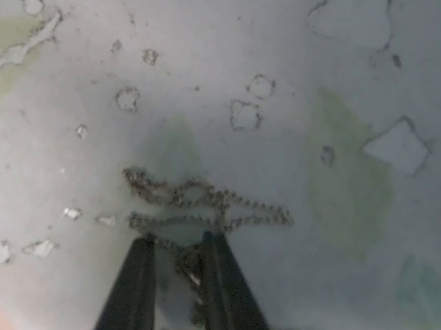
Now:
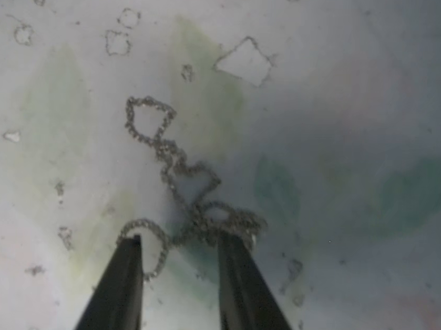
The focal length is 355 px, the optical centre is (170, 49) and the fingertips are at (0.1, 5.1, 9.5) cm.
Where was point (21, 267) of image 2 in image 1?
out of view
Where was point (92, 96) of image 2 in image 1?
[209, 177]
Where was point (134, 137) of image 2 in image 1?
[259, 229]
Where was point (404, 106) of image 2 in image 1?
out of view
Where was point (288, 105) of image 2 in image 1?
out of view
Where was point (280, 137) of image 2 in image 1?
[432, 234]
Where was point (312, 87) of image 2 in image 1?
out of view
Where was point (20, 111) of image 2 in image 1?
[118, 191]
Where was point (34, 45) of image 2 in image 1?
[140, 112]
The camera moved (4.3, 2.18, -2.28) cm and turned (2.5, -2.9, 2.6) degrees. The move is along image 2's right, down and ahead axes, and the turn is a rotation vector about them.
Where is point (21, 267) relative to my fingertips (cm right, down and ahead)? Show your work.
Same point in image 1: out of view, so can't triangulate
Depth ~ 12.0 cm
Right of the camera ~ -5.1 cm
Down from the camera ~ 6.9 cm
Offset = (right, down, depth) - fingertips = (-5.1, 6.9, 12.0) - (0.1, 5.1, 9.5) = (-5.2, 1.8, 2.5) cm
Between the fingers? no
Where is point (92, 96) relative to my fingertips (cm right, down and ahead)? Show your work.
Same point in image 1: (209, 177)
Lens distortion: small
Without the rotation = (209, 177) rotated by (-2.5, 2.9, -2.6) degrees = (234, 193)
Parallax in x = 234 - 92 = 142 px
Pixels from centre = 234 - 170 = 64 px
Depth = (focal length * move right - pixels from centre * move ahead) / parallax = (355 * 4.3 - 64 * (-2.28)) / 142 = (1526.5 - (-145.92)) / 142 = 1672.42 / 142 = 11.8 cm
Right of the camera ~ -2.6 cm
Down from the camera ~ 1.4 cm
Offset = (right, down, depth) - fingertips = (-2.6, 1.4, 11.8) - (0.1, 5.1, 9.5) = (-2.7, -3.7, 2.3) cm
Between the fingers? no
